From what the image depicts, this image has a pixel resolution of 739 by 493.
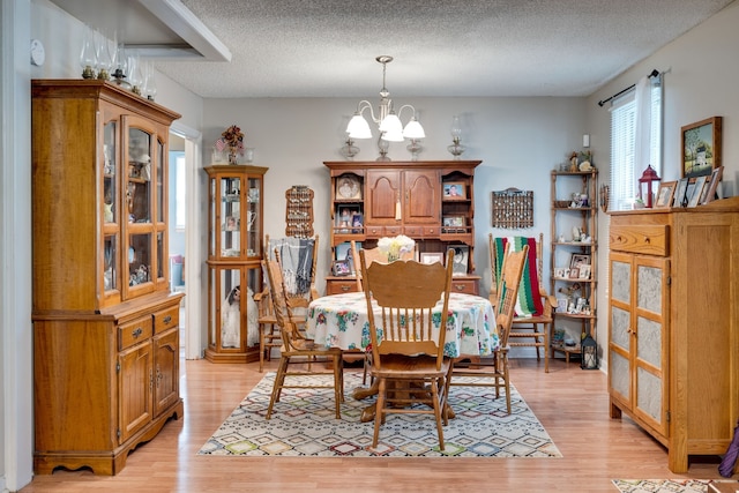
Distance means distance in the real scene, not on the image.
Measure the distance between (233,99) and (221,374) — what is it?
2758mm

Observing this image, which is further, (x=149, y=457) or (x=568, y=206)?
(x=568, y=206)

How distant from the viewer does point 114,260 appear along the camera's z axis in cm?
346

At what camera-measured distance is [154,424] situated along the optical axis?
381 cm

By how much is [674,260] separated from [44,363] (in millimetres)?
3307

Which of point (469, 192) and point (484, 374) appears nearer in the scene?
point (484, 374)

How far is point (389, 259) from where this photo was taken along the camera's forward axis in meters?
4.42

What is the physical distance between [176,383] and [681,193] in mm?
3547

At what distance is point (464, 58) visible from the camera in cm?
483

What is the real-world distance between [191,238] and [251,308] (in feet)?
3.06

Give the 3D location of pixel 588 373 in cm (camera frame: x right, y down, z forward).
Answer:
(195, 113, 562)

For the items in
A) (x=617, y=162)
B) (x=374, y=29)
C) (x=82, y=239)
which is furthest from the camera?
(x=617, y=162)

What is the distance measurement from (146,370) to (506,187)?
13.1 feet

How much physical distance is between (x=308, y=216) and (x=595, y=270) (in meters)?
2.83

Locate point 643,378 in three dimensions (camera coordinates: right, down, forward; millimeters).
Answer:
(1600, 768, 3689)

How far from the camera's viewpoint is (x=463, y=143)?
20.7 ft

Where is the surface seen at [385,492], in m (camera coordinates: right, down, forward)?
(0.07, 1.18, 3.04)

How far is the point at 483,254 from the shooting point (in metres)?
6.33

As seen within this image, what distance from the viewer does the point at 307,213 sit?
6.39 metres

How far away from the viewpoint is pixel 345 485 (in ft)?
10.2

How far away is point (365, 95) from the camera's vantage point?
6.30 m

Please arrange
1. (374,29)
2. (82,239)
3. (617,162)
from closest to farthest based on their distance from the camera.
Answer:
(82,239), (374,29), (617,162)

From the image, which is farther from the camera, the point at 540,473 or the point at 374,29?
the point at 374,29
